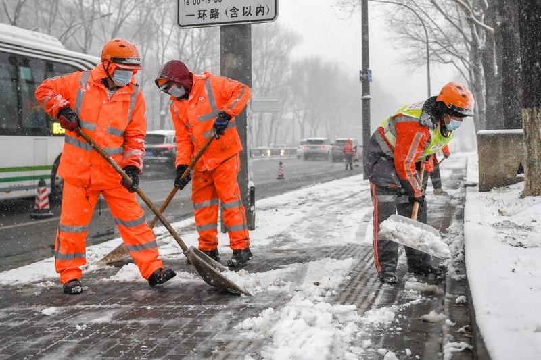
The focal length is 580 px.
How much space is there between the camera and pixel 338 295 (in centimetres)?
400

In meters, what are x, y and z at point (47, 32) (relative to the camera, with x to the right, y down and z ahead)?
(-11.68, -7.76, 30.14)

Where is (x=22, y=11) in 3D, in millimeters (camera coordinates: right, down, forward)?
(-13150, -8934, 30516)

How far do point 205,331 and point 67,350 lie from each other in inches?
29.9

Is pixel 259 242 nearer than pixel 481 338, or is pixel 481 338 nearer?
pixel 481 338

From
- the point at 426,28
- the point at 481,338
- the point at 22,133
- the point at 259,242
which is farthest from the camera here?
the point at 426,28

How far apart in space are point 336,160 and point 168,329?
30.6 m

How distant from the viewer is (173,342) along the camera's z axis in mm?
3182

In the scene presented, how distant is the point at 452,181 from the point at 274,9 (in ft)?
34.1

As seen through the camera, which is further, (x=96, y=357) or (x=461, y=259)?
(x=461, y=259)

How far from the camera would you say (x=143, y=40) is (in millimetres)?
37344

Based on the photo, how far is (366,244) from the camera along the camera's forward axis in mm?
5984

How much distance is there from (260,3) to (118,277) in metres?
3.22

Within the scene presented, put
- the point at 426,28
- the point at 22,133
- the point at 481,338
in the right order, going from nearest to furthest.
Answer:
the point at 481,338 → the point at 22,133 → the point at 426,28

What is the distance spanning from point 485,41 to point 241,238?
1886 centimetres

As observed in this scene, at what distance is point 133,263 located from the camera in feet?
16.5

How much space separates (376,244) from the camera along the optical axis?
14.9ft

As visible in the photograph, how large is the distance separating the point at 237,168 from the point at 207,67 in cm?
4122

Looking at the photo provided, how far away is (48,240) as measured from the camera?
7.21m

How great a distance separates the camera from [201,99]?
4.95m

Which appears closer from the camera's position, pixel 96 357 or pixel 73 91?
pixel 96 357

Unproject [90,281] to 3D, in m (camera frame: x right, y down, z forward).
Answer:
(-1.45, 0.82, 4.62)

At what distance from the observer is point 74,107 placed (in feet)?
14.1
